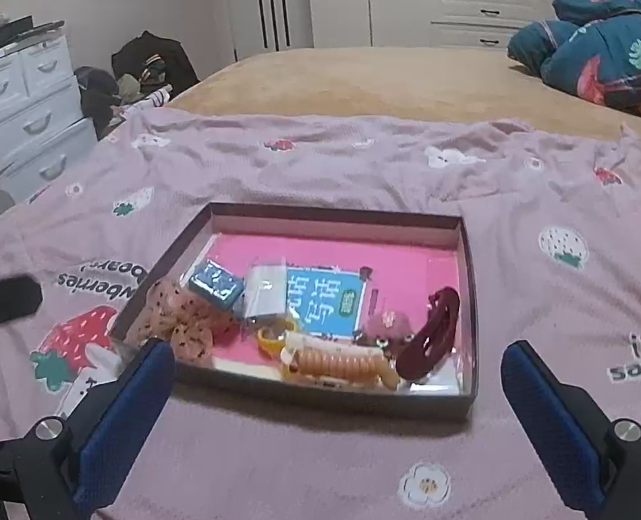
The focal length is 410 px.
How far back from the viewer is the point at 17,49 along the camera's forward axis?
40.03 inches

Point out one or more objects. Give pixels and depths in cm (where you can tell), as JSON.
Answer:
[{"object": "sheer spotted bow", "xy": [174, 323], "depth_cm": 34.0}, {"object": "coiled tan hair tie", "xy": [339, 366]}, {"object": "clear packet", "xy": [270, 293]}, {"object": "blue case", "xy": [217, 285], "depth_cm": 34.5}, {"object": "tan bedspread", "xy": [408, 83], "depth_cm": 102.8}, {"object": "bundled teal quilt", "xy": [626, 24], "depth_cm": 74.6}]

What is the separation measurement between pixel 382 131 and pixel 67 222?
1.787 feet

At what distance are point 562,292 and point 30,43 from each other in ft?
5.708

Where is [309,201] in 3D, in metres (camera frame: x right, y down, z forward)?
(-0.014, -0.075, 0.520)

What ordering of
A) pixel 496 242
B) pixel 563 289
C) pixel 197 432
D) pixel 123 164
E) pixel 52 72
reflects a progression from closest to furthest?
pixel 197 432
pixel 563 289
pixel 496 242
pixel 123 164
pixel 52 72

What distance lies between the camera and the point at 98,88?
1.535m

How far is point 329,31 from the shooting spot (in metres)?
2.408

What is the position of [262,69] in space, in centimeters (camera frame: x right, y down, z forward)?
(-21.3, -67.7, 132.2)

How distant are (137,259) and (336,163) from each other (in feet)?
1.043

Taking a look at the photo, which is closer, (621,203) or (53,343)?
(53,343)

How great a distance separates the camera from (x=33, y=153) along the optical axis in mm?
1214

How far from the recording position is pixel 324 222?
1.511ft

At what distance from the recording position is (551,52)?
1.031m

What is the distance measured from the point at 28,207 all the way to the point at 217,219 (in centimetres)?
40.6

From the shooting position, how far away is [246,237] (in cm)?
48.0

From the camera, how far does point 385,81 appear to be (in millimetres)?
1059

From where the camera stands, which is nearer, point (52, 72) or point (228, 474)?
point (228, 474)
